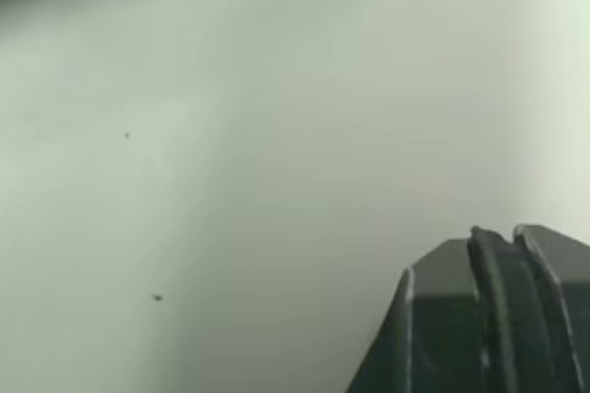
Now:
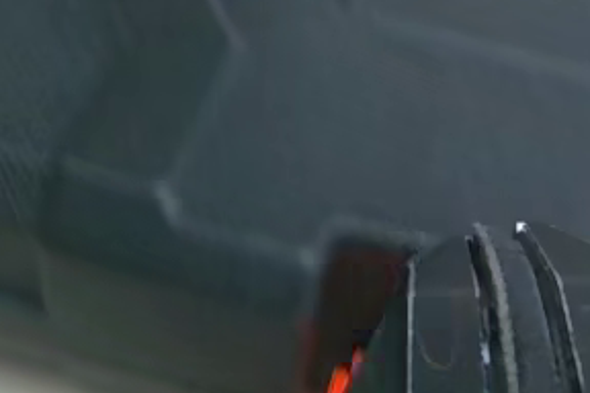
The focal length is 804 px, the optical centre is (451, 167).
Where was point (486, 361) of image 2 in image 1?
on the gripper
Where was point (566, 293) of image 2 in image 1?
on the gripper
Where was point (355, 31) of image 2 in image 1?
out of view
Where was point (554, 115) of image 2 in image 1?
out of view
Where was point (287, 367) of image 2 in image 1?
out of view
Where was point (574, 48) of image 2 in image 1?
out of view
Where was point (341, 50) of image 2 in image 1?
out of view
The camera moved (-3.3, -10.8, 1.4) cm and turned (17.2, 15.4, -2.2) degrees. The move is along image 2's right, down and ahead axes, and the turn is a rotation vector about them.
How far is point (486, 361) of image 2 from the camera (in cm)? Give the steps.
Same point in image 1: it moves with the camera, so can't triangulate
Estimated depth ≈ 6.5 cm
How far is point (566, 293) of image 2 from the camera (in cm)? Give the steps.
Same point in image 1: it moves with the camera, so can't triangulate
Estimated depth ≈ 7.0 cm
